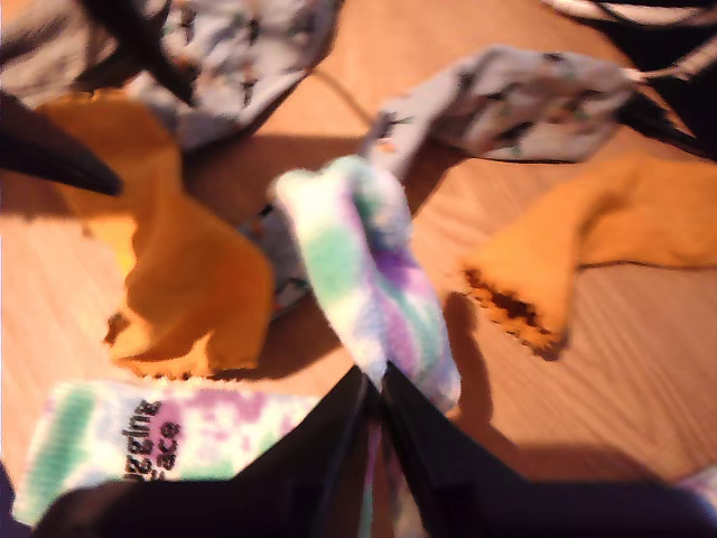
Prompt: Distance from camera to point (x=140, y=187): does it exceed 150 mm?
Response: yes

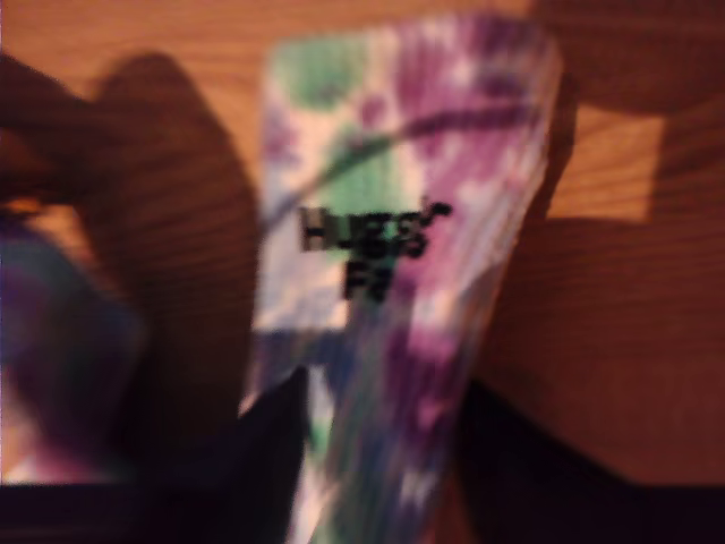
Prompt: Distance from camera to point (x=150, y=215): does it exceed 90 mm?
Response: yes

